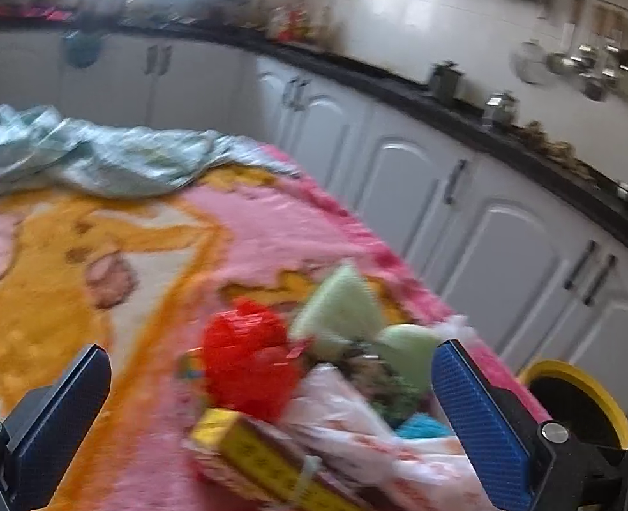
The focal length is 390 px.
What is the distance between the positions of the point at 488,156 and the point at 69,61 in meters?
1.461

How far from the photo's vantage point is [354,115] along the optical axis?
1227 millimetres

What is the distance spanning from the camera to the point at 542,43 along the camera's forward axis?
3.752 feet

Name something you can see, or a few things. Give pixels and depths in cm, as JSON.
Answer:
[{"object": "crumpled pale green cloth", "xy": [22, 156], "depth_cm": 39.0}, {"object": "red plastic bag", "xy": [246, 354], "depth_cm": 21.8}]

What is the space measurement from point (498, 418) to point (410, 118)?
1100 mm

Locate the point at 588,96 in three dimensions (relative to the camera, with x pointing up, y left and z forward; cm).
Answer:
(54.4, -99.8, 106.4)

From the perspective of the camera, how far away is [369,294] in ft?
1.098

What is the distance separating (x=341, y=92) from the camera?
1256 millimetres

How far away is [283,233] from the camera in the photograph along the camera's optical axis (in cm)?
50.9

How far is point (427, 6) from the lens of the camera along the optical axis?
58.93 inches

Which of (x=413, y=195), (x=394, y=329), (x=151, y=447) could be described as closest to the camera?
(x=151, y=447)

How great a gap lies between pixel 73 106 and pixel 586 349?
1867mm

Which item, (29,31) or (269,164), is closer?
(269,164)

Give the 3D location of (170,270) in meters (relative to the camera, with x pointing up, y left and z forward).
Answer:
(-0.015, 0.141, 0.370)

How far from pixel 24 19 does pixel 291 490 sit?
164.3 cm

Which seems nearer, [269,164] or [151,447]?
[151,447]

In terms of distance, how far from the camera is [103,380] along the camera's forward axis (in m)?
0.096

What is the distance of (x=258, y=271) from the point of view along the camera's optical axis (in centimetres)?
41.9
